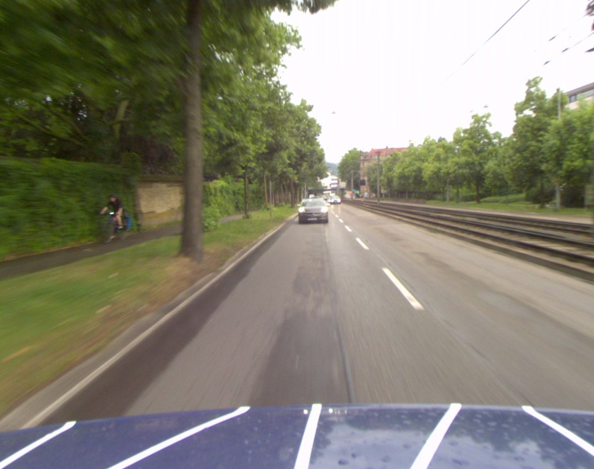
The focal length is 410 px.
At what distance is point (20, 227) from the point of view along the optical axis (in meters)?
10.6

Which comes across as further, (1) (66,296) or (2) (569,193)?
(2) (569,193)

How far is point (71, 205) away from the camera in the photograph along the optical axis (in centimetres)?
1253

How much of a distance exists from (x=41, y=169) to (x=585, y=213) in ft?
107

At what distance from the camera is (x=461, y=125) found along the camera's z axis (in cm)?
5822

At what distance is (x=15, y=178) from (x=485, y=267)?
11.5 meters

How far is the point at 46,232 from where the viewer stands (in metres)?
11.8

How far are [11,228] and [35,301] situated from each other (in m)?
5.83

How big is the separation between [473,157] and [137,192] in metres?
43.7

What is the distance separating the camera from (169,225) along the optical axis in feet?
68.0

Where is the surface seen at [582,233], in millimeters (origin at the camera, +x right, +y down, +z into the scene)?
(9700, -45, 13448)

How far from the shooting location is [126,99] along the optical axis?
9.90 meters

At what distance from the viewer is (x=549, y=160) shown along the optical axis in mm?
35016

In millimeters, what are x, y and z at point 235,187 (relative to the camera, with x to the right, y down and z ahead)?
(-5313, -4210, 36262)

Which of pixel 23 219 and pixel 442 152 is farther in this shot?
pixel 442 152

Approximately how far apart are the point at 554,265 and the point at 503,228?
8737 mm

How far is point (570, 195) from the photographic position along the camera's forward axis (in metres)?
38.1

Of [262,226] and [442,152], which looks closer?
[262,226]

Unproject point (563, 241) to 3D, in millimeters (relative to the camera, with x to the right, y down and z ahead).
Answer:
(8363, 203, 12473)

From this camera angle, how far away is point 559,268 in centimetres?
769

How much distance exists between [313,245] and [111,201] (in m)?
6.87

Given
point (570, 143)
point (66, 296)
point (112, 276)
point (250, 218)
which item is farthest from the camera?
point (570, 143)

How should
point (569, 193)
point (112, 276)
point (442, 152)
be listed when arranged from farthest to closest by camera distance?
point (442, 152) → point (569, 193) → point (112, 276)
